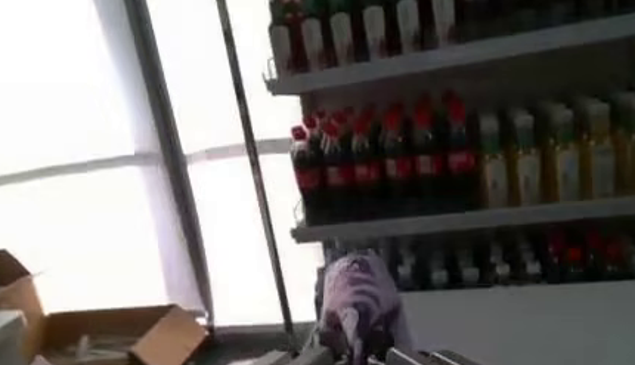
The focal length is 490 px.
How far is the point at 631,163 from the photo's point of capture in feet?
3.30

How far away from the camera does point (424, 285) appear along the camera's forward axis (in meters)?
1.17

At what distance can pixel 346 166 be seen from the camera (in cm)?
113.7

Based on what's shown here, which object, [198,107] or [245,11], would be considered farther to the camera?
[198,107]

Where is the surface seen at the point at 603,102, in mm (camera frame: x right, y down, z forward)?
(615, -171, 1037)

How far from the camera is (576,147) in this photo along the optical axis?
1.02 metres

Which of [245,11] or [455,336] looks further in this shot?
[245,11]

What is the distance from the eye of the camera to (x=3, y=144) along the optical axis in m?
2.16

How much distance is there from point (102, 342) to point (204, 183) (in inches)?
34.27

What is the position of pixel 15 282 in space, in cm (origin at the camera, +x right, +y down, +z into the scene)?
(-129.2, 43.0, 206.0)

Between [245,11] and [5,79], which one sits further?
[5,79]

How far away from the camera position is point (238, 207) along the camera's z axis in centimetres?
196.2

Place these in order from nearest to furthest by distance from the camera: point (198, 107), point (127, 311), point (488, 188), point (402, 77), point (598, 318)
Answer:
point (598, 318)
point (488, 188)
point (402, 77)
point (198, 107)
point (127, 311)

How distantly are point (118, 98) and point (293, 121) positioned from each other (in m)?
0.77

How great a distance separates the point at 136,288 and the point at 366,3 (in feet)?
5.58

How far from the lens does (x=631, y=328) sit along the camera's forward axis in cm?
46.1

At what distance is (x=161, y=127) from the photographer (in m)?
1.93

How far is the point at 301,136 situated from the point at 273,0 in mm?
310

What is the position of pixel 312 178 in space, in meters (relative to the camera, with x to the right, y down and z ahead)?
(-0.012, -0.009, 1.164)

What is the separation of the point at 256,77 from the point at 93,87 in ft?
2.44

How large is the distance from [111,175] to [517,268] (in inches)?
65.28

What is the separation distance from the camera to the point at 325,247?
150.4 centimetres

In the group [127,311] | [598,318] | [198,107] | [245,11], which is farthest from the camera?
[127,311]
